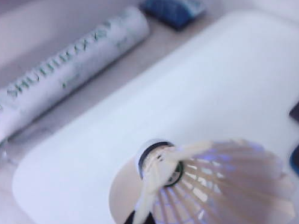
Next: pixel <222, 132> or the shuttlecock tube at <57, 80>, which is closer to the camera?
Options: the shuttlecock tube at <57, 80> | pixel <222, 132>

pixel <222, 132>

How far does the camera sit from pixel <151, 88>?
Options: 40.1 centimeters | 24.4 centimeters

40.1 centimeters

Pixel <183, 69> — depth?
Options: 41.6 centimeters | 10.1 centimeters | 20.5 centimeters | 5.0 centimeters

41.6 centimeters

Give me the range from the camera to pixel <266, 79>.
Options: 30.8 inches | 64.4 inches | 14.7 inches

14.7 inches

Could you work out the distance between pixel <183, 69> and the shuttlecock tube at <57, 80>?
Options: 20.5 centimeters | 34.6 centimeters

20.5 centimeters

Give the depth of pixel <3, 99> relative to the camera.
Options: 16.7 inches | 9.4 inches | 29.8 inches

16.7 inches

